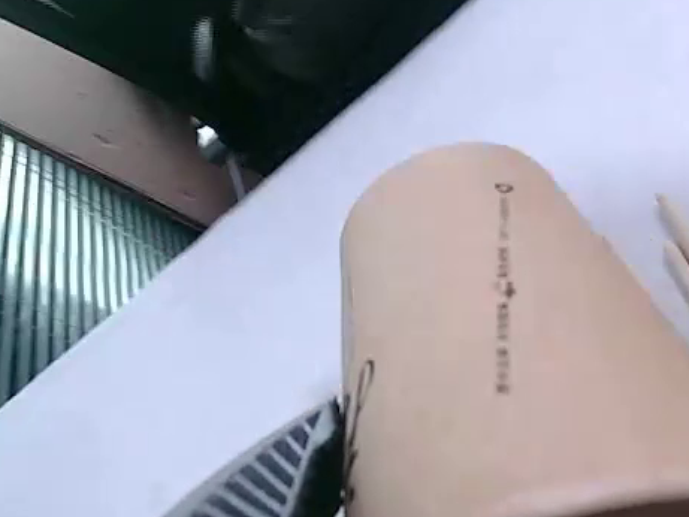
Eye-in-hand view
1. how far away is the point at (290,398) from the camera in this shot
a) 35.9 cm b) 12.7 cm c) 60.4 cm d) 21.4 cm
a
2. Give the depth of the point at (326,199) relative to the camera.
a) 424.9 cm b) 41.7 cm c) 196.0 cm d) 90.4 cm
b
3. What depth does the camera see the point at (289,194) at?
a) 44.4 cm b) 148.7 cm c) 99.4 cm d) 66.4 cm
a
